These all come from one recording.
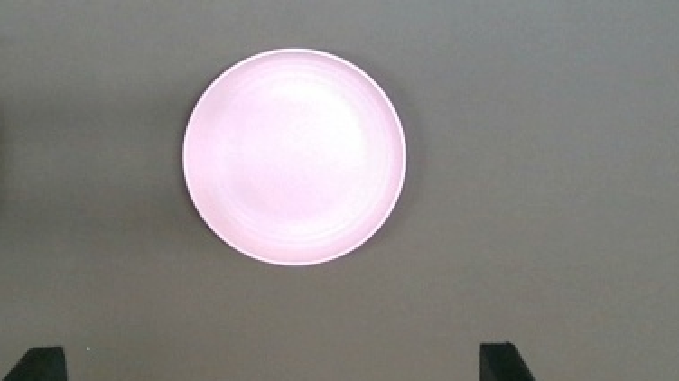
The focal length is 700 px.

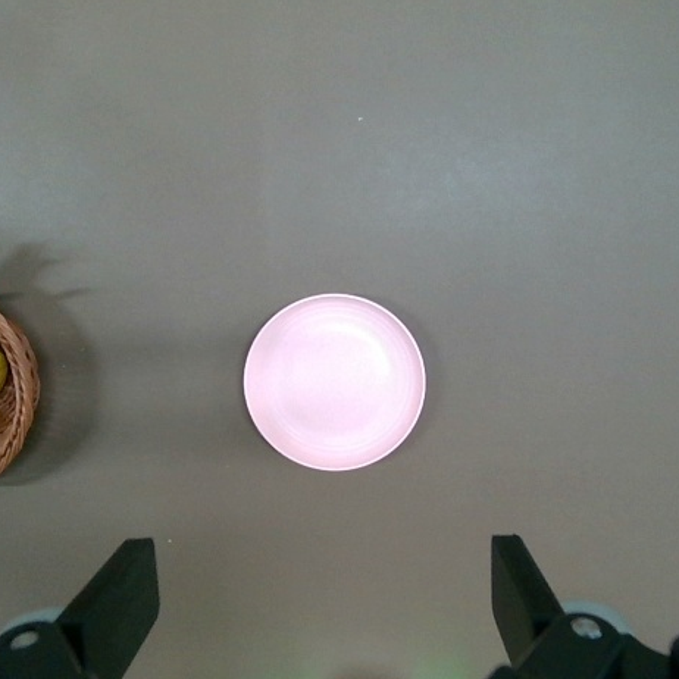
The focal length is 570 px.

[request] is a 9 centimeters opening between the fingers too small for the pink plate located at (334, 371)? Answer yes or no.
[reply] Yes
